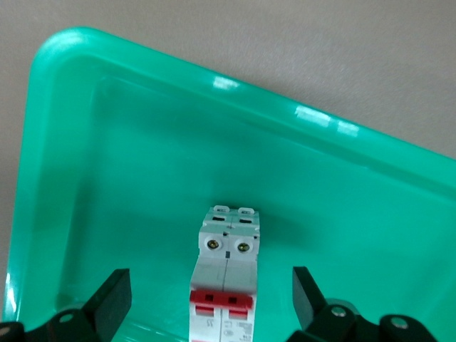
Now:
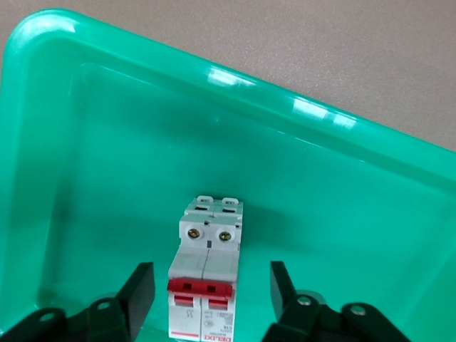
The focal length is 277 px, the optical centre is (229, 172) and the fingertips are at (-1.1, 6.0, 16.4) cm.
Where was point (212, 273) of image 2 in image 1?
[233, 284]
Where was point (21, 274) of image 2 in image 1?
[42, 279]
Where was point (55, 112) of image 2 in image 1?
[77, 124]
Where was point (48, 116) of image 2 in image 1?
[70, 128]
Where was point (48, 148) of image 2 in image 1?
[70, 157]
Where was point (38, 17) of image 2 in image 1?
[63, 35]
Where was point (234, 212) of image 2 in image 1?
[251, 223]
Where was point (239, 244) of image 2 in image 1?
[257, 254]
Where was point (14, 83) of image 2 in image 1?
[39, 97]
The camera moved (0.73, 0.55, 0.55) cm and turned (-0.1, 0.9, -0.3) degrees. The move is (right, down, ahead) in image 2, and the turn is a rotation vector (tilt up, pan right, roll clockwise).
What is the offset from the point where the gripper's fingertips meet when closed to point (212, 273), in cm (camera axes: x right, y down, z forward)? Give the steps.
In image 1: (233, 284)
Lens distortion: small
With the camera's turn undone = (233, 284) rotated by (0.1, -0.9, 0.3) degrees = (228, 283)
Shift in x = 228 - 212 = 16 px
Pixels from centre = 228 - 229 = -1 px
Depth = (focal length × move right - pixels from centre × move ahead) / shift = (277 × 0.73 - (-1) × 0.55) / 16 = (202.21 - (-0.55)) / 16 = 202.76 / 16 = 12.7 cm
Right of the camera = (x - centre x) × depth / focal length = (212 - 229) × 12.7 / 277 = -0.8 cm
Down from the camera = (y - centre y) × depth / focal length = (273 - 172) × 12.7 / 277 = 4.6 cm
Offset = (right, down, depth) - fingertips = (-0.8, 4.6, 12.7) - (-1.1, 6.0, 16.4) = (0.3, -1.4, -3.7) cm
If I closed now, would that point be between the fingertips? maybe
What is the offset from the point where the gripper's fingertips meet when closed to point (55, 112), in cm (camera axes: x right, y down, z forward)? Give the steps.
In image 1: (77, 124)
Lens distortion: small
With the camera's turn undone = (77, 124) rotated by (0.1, -0.9, 0.3) degrees = (71, 122)
Shift in x = 71 - 55 = 16 px
Pixels from centre = 71 - 229 = -158 px
Depth = (focal length × move right - pixels from centre × move ahead) / shift = (277 × 0.73 - (-158) × 0.55) / 16 = (202.21 - (-86.9)) / 16 = 289.11 / 16 = 18.1 cm
Right of the camera ≈ -11.5 cm
Down from the camera ≈ -4.0 cm
Offset = (right, down, depth) - fingertips = (-11.5, -4.0, 18.1) - (-1.1, 6.0, 16.4) = (-10.4, -10.0, 1.7) cm
If I closed now, would that point be between the fingertips? no
